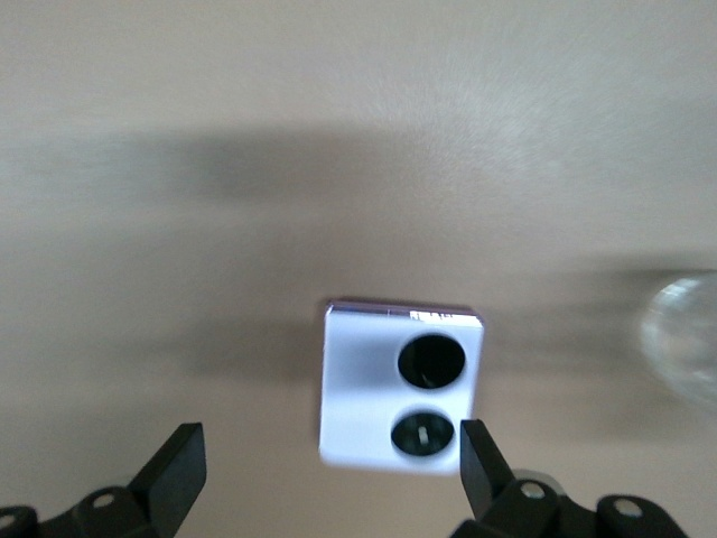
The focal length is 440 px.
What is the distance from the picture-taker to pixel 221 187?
0.206 m

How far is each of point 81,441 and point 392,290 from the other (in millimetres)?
201

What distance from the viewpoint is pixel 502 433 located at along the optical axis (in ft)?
0.764

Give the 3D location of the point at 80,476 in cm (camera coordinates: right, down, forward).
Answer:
(-16.7, 12.3, 25.5)

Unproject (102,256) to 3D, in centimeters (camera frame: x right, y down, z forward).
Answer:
(-13.1, -0.7, 21.8)

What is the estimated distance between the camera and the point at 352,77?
0.622 ft

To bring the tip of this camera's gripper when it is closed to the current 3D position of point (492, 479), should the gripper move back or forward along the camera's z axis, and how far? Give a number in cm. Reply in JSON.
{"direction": "back", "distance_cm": 5.0}

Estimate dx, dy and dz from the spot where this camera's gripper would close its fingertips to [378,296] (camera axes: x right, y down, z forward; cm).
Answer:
(1.9, -4.7, 5.2)

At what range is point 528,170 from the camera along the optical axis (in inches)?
7.71

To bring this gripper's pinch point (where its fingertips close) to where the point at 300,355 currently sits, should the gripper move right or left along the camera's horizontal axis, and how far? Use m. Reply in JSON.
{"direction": "left", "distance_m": 0.021}

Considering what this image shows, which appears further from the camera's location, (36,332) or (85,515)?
(36,332)

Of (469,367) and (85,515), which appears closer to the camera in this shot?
(85,515)

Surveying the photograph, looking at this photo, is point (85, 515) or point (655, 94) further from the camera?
point (655, 94)

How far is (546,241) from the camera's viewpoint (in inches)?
8.04

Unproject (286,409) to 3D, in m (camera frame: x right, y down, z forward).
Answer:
(-0.041, 0.076, 0.236)

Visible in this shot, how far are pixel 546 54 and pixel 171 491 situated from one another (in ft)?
0.699

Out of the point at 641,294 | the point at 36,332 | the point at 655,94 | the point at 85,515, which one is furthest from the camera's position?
the point at 36,332

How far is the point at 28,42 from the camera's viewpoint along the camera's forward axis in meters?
0.193

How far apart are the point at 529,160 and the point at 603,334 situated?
95 mm

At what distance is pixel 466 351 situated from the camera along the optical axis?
212 mm

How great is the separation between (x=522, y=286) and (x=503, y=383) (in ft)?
0.176

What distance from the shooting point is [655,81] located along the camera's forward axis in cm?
18.3

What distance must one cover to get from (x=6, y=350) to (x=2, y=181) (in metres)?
0.093

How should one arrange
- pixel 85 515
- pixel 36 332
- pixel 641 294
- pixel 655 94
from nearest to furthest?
1. pixel 85 515
2. pixel 655 94
3. pixel 641 294
4. pixel 36 332

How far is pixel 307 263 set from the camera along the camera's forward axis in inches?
8.40

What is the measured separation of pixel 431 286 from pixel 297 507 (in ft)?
0.508

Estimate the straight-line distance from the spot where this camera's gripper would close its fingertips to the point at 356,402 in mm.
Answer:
58
